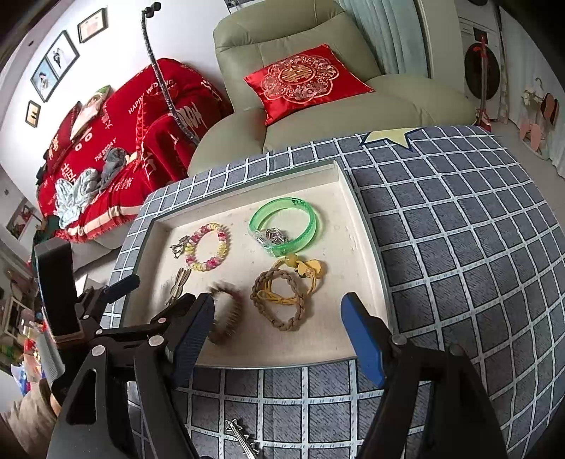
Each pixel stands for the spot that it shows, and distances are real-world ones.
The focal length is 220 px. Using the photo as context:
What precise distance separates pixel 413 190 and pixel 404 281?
0.119 meters

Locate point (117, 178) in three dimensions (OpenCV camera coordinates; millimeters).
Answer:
(-926, -363, 980)

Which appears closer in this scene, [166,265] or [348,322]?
[348,322]

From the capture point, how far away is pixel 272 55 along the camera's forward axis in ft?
2.455

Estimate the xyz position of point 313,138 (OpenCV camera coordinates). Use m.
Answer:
(0.098, -0.271, 0.527)

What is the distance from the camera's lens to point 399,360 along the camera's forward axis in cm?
6.3

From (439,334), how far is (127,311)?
1.115ft

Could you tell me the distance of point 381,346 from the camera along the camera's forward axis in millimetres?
72

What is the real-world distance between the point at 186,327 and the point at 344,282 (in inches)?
5.65

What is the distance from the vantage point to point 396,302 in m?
0.160

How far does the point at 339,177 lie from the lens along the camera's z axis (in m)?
0.248

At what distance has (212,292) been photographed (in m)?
0.226

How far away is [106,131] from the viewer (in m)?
1.076

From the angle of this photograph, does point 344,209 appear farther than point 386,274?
Yes

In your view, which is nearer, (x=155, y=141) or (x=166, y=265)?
(x=166, y=265)

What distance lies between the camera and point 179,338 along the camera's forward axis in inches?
3.01

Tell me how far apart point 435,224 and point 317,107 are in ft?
1.976
